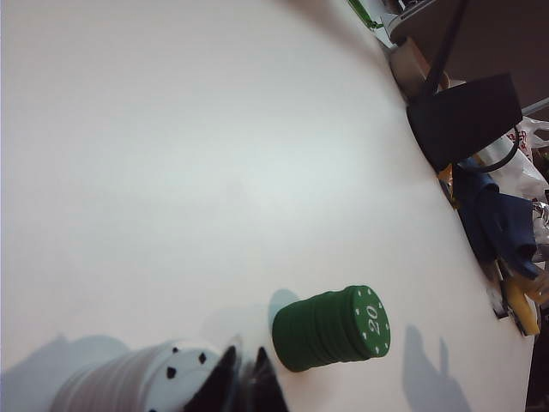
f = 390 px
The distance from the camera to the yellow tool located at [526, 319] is 32.9 inches.
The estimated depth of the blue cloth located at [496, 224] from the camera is 29.5 inches.
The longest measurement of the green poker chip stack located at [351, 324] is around 2.6 inches.
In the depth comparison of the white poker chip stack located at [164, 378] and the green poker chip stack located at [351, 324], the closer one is the white poker chip stack.
